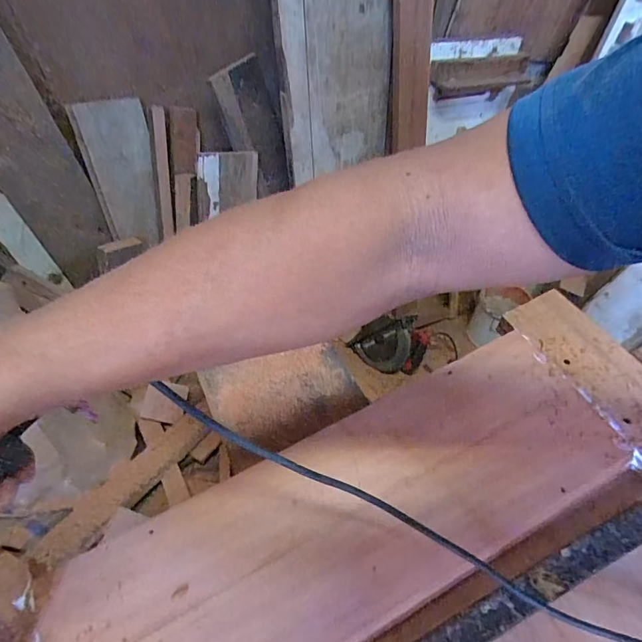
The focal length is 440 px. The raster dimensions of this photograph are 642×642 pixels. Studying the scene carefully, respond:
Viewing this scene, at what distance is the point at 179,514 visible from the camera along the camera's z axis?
464 mm

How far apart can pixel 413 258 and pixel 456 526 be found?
0.334 meters

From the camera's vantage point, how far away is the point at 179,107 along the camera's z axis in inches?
46.79

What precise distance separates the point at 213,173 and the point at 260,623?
1053 mm

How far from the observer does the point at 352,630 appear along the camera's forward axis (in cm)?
39.4

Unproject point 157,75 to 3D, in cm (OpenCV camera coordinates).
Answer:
(-41.1, -61.9, 109.7)

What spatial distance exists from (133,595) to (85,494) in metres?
0.576

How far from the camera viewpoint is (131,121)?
1.118 meters

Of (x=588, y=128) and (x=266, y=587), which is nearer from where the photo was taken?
(x=588, y=128)

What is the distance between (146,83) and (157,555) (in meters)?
1.124

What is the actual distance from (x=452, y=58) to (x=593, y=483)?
1.298 m

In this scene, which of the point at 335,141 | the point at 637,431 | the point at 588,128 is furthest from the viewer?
the point at 335,141

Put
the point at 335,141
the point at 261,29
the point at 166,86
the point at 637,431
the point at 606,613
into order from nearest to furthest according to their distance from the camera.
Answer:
1. the point at 606,613
2. the point at 637,431
3. the point at 261,29
4. the point at 166,86
5. the point at 335,141

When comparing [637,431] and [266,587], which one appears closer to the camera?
[266,587]

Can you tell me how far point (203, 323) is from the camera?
0.213 metres

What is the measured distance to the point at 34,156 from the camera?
1052mm

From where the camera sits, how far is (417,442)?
500 mm

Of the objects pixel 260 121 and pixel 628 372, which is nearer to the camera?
pixel 628 372

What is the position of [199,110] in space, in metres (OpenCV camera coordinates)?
(-0.335, -0.579, 1.198)

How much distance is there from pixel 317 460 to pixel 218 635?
0.181 metres

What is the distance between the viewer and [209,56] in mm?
1101

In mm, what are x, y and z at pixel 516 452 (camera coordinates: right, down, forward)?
(218, 147, 486)

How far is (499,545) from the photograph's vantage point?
1.415ft
